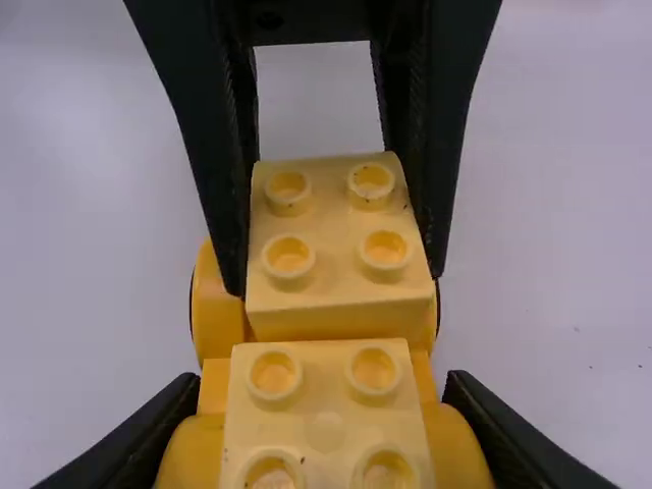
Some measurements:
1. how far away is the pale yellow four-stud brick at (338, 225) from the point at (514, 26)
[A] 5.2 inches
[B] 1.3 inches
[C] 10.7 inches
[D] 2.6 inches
[C] 10.7 inches
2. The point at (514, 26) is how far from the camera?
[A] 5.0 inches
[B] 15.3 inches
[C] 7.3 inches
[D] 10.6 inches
[D] 10.6 inches
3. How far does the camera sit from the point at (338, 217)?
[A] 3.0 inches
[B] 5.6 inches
[A] 3.0 inches
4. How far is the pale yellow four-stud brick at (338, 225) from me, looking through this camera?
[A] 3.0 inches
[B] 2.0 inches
[A] 3.0 inches
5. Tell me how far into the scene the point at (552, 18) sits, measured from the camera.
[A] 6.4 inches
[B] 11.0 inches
[B] 11.0 inches
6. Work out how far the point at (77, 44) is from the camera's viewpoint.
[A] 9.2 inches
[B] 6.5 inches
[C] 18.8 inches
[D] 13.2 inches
[A] 9.2 inches
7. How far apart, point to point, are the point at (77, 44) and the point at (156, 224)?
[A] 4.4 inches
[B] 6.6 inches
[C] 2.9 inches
[B] 6.6 inches
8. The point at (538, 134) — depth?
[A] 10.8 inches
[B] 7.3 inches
[B] 7.3 inches
